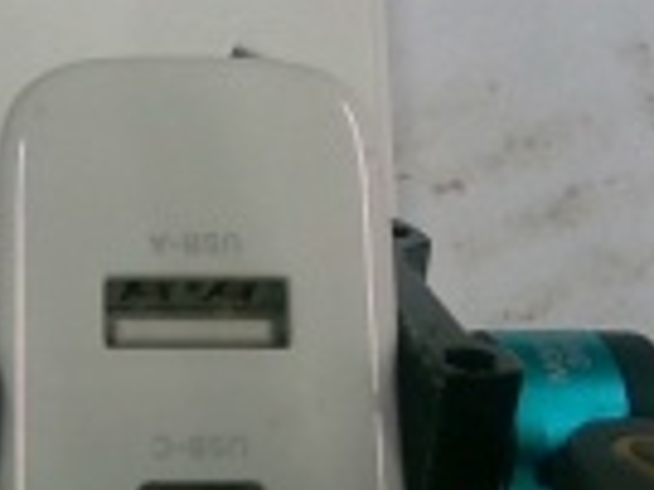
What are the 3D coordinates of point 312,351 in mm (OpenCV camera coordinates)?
(-1, 9, 89)

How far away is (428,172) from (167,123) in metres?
0.079

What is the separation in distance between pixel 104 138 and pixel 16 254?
0.013m

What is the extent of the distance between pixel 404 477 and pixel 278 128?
0.105 feet

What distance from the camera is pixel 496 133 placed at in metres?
0.172

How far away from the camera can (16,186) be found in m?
0.090

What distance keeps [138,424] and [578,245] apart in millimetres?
99

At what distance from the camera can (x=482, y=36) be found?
178 mm

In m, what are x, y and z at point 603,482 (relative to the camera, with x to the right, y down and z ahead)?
(0.018, 0.017, 0.078)

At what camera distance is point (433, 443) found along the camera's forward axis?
0.282 ft

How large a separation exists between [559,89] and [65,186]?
104 millimetres

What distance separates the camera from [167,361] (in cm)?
8.6

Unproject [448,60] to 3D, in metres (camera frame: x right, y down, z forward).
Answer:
(0.017, -0.028, 0.175)

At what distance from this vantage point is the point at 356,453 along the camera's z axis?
0.087 m

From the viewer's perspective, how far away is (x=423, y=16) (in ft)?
0.582

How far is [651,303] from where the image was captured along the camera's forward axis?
0.166m

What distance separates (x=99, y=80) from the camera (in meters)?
0.095

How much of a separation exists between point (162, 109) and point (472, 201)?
0.081 meters
